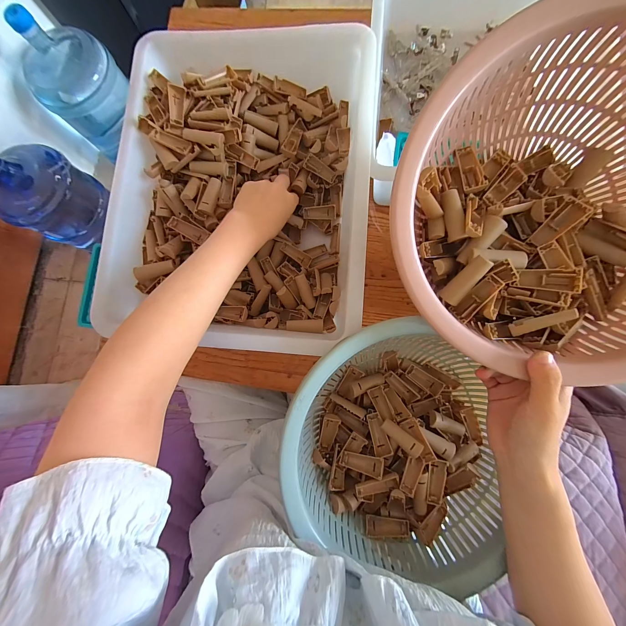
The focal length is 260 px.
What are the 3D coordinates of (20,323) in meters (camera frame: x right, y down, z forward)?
(-1.120, 0.039, 1.011)

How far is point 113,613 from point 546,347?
0.354 meters

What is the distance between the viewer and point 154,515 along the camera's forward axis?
184mm

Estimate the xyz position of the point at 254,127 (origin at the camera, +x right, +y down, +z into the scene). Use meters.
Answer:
(-0.084, -0.266, 0.380)

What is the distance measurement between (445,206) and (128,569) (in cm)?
36.5

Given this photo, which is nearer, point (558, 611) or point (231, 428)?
point (558, 611)

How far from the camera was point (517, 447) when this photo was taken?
231 mm

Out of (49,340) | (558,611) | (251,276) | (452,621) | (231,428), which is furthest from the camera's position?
(49,340)

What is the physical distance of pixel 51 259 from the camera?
101.1 cm

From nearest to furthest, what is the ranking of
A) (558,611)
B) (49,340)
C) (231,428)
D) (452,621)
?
1. (452,621)
2. (558,611)
3. (231,428)
4. (49,340)

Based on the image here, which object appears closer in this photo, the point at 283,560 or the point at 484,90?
the point at 283,560

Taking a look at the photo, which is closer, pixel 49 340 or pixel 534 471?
pixel 534 471

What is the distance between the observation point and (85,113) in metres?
0.869

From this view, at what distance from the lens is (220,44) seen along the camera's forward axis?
0.381 metres

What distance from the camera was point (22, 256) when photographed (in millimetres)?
982

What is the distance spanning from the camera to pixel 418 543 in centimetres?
31.1

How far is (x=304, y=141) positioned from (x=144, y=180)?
231 mm

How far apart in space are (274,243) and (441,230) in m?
0.233

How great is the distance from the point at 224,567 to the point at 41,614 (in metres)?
0.111

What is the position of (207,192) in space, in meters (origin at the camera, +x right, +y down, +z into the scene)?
(-0.138, -0.158, 0.348)

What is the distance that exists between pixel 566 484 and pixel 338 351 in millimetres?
508

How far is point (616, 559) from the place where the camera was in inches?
16.60

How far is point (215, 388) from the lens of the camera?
43.6cm
